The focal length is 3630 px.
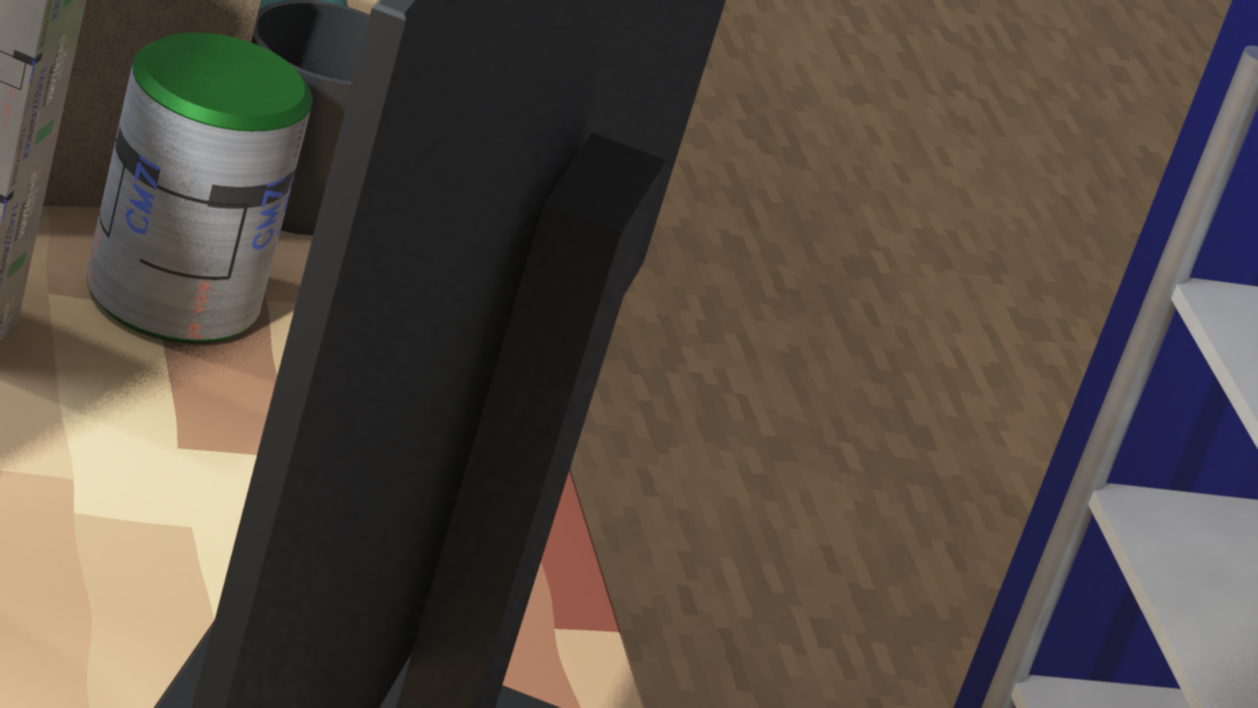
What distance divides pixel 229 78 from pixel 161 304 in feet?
0.318

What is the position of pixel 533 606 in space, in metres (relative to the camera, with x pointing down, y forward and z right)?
(0.098, 1.406, -0.037)

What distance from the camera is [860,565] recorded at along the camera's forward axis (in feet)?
10.686

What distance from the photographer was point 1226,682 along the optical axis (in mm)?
2297

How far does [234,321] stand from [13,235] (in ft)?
0.368

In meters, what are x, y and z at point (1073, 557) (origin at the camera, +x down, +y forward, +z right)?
(0.139, 2.484, 0.304)

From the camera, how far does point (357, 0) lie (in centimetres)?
180.2

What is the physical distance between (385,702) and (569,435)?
0.200 meters

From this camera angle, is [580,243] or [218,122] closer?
[580,243]

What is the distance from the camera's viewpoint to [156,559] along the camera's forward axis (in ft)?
4.485

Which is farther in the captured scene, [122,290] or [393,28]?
[122,290]

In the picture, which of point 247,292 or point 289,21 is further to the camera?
point 289,21

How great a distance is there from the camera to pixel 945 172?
396.3cm

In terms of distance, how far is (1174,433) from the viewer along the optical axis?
8.798 feet

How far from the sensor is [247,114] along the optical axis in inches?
56.87

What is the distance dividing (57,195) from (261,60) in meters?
0.131

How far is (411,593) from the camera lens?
113.6cm
